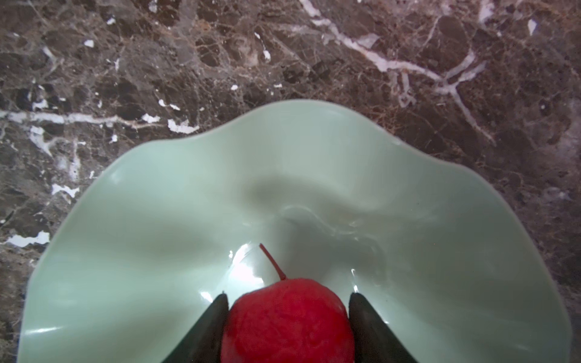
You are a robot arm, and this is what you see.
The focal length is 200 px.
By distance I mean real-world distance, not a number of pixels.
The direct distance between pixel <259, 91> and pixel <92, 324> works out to 5.6 inches.
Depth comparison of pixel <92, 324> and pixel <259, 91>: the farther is pixel <259, 91>.
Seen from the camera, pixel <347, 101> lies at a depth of 5.3 inches.
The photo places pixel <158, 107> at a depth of 5.4 inches.
